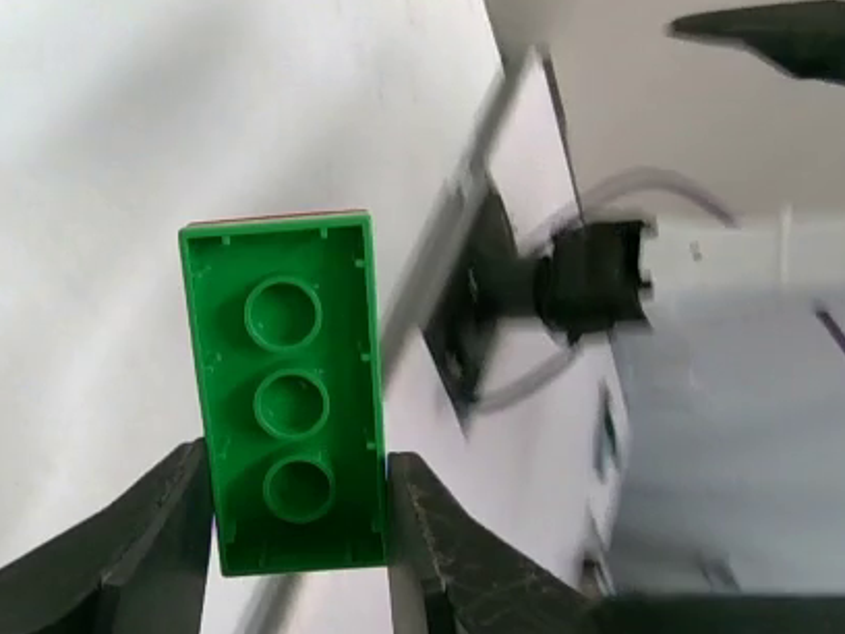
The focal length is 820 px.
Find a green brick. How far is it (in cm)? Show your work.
Pixel: (282, 291)
Edge pixels: (274, 220), (299, 570)
Size in pixels = √((299 - 274)² + (570 - 220)²) = 351 px
Physical size ≈ 6.2 cm
Distance from the camera = focal length × physical size / size in pixels = 820 × 6.2 / 351 = 14.5 cm
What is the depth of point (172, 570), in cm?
11.1
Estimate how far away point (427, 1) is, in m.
0.62
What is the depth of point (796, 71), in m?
0.20
